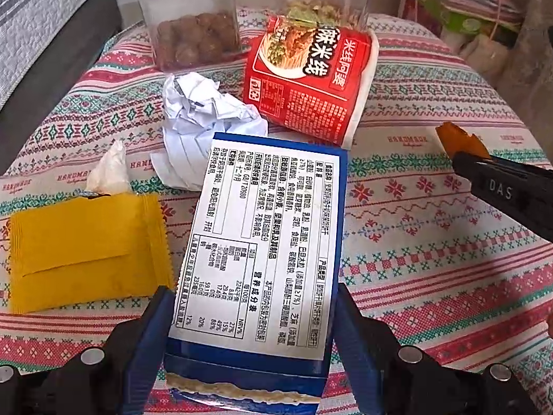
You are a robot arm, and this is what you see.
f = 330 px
the blue box measured width: 0.06 m
farther from viewpoint the yellow packet vs the blue box: the yellow packet
distance camera to the crushed red noodle cup: 0.20 m
range the blue box at pixel (263, 233) to the white tissue at pixel (108, 170): 0.15 m
distance between the crushed red noodle cup at pixel (311, 80) and the yellow packet at pixel (84, 249): 0.18 m
